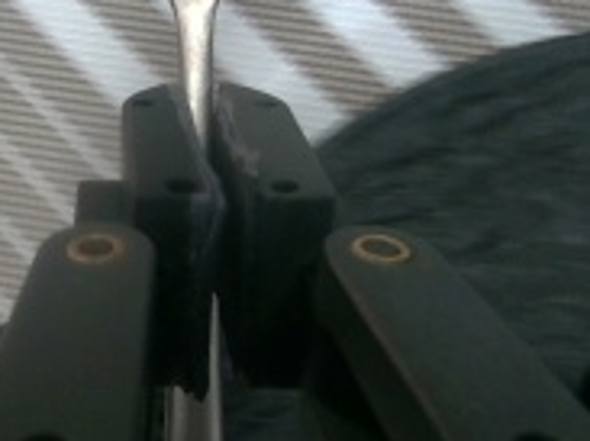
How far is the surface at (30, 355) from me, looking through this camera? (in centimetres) ~6.1 centimetres
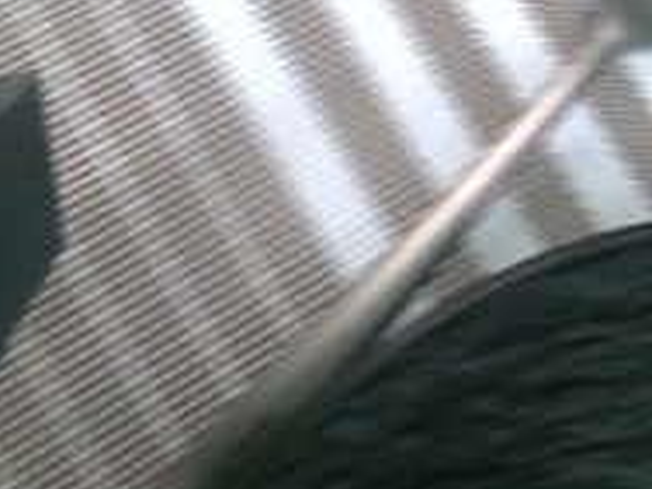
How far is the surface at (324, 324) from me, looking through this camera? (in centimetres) ~12.7 centimetres
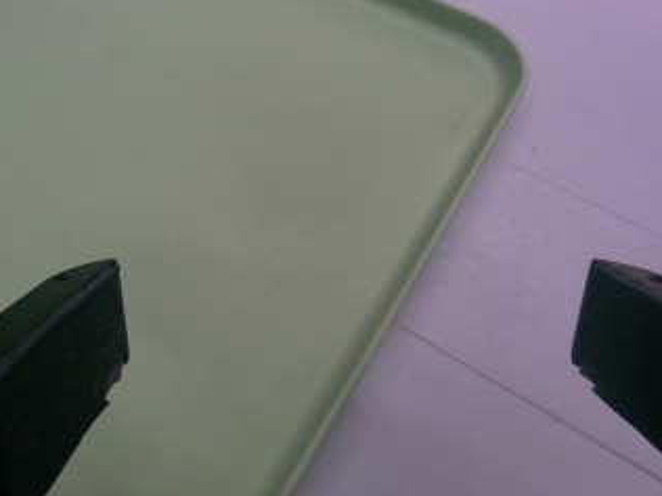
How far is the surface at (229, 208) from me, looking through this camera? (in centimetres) ~18.9 centimetres
